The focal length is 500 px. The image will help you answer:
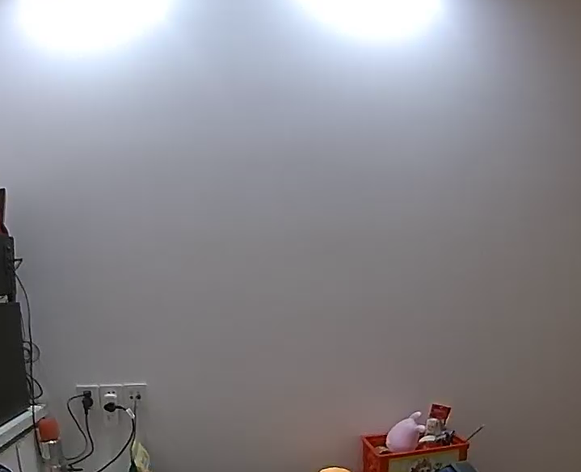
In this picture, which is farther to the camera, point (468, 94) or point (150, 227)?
point (468, 94)

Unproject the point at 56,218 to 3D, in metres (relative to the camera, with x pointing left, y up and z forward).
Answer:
(0.790, 0.079, 1.576)

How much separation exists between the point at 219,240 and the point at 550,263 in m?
1.303

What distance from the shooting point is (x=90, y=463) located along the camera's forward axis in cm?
146.2

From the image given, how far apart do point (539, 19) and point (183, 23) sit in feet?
5.231

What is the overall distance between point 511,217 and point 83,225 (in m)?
1.571

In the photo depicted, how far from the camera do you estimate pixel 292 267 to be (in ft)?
5.456

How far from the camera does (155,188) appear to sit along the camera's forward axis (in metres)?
1.635

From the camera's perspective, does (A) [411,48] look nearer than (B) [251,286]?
No

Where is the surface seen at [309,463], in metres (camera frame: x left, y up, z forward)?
(-0.079, -0.770, 1.580)

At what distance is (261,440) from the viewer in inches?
61.79

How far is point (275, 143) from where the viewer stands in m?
1.714

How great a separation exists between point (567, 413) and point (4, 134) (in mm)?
2464

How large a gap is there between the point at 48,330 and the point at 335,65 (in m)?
1.397

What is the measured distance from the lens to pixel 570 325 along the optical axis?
1.803m

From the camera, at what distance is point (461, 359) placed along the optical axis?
1710 mm

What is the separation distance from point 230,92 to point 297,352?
0.932m

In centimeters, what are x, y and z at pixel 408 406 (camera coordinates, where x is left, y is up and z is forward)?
(-43.0, -58.6, 165.7)

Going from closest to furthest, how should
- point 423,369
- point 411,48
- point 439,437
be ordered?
1. point 439,437
2. point 423,369
3. point 411,48

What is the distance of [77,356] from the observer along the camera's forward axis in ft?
5.001

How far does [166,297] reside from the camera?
1.591 m

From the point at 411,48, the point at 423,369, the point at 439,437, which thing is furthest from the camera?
the point at 411,48

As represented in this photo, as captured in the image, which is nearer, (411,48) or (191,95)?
(191,95)
